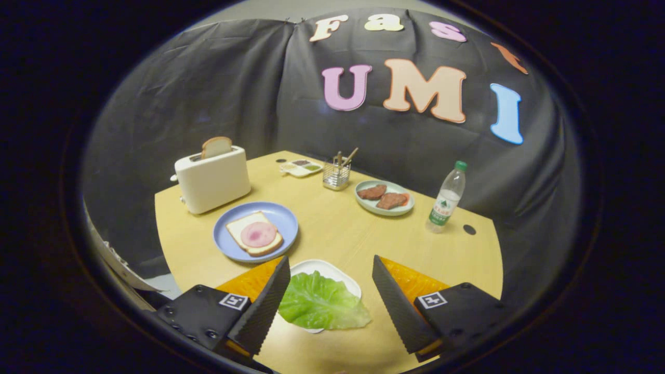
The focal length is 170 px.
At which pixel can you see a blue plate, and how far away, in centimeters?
(280, 215), 42.4 centimeters

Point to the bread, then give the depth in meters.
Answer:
[240,226], 0.336 meters

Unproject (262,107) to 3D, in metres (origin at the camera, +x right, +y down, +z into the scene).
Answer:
(-0.464, -0.615, 0.862)

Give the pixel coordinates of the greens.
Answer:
(322, 304)

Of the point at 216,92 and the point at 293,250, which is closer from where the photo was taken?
the point at 293,250

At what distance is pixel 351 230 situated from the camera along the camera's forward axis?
42.4 centimetres

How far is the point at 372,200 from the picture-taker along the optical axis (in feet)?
1.825

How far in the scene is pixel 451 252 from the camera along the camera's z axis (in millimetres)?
351

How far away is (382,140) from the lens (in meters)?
0.729

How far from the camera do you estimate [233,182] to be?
44.0 centimetres

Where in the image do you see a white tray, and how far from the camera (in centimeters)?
(333,270), 30.2 centimeters

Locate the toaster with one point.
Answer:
[212,178]

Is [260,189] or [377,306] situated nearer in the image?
[377,306]

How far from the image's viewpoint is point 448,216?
382 mm

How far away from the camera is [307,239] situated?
38.5cm

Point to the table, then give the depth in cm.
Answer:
(337, 233), 41.1 cm

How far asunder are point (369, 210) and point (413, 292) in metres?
0.431

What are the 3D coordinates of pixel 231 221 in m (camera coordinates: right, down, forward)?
(-0.274, 0.081, 0.377)

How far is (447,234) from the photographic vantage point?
0.417 meters

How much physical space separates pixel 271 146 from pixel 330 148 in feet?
1.466

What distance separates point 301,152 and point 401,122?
61.4 centimetres

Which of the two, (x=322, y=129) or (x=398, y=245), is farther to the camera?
(x=322, y=129)

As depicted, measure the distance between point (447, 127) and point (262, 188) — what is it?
0.781m
